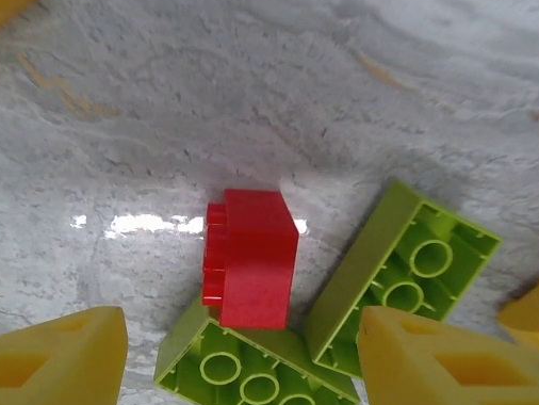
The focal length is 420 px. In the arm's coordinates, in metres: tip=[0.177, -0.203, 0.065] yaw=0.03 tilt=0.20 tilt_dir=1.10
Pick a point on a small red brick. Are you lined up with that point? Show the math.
Small red brick: at (250, 256)
Spot straight below the gripper: (234, 281)
Gap right in the image ≈ 0.004 m
Gap up in the image ≈ 0.007 m
Image right, in the arm's axes = (cos(yaw), sin(yaw)) = (cos(0.03), sin(0.03)) = (1.000, 0.030)
Image up, in the arm's axes = (-sin(yaw), cos(yaw)) = (-0.030, 1.000)
Move = gap right · image right + gap up · image up = 0.004 · (1.000, 0.030) + 0.007 · (-0.030, 1.000) = (0.004, 0.007) m
Target = tip + move = (0.177, -0.203) + (0.004, 0.007) = (0.181, -0.196) m
Distance to move = √(0.004² + 0.007²) = 0.008 m
Lined up (within 0.02 m)? 0.008 < 0.02, so yes
